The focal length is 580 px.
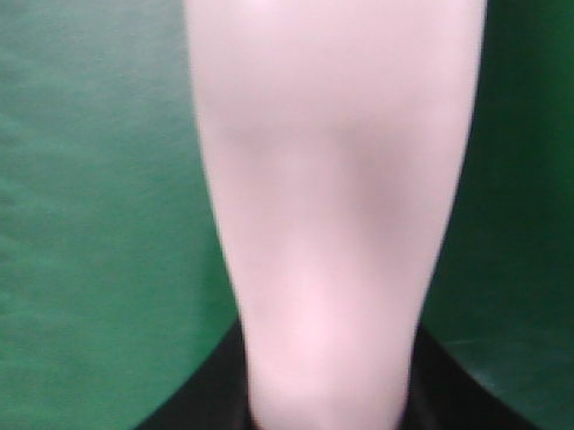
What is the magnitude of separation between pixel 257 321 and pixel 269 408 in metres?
0.013

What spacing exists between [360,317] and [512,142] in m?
0.115

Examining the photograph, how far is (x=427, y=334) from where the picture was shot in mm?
100

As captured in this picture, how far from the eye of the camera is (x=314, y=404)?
82mm

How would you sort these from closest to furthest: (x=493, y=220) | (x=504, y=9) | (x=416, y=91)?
(x=416, y=91) → (x=504, y=9) → (x=493, y=220)

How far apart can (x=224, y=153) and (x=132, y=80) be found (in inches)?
4.54

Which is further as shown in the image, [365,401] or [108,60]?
[108,60]

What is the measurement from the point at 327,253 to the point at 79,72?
135 mm

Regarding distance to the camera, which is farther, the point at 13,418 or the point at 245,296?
the point at 13,418

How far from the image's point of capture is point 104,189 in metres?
0.194

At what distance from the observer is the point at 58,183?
0.195m

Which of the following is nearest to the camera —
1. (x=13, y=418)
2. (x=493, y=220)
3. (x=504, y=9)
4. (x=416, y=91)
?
(x=416, y=91)

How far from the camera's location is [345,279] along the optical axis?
0.079 m

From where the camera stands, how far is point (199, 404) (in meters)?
0.081

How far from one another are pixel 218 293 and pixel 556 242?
0.115m

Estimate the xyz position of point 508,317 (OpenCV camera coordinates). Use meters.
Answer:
(0.077, 0.036, 0.198)

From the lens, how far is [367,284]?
0.261ft

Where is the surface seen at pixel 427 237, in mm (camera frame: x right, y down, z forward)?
(20, 3, 81)

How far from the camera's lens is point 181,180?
0.627 feet

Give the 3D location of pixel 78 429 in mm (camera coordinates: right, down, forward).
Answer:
(-78, 80, 226)

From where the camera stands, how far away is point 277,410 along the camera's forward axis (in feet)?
0.253

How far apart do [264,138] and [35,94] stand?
0.138 m

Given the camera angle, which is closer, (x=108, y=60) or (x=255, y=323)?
(x=255, y=323)
